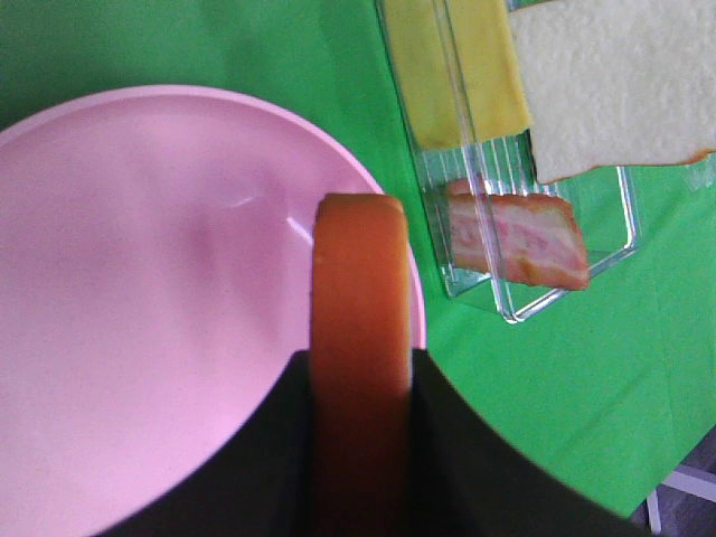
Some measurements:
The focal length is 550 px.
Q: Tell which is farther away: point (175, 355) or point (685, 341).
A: point (685, 341)
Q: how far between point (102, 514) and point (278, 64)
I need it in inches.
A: 7.8
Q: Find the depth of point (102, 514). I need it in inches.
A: 8.0
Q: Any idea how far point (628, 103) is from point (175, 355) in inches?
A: 10.6
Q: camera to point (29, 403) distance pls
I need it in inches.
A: 7.5
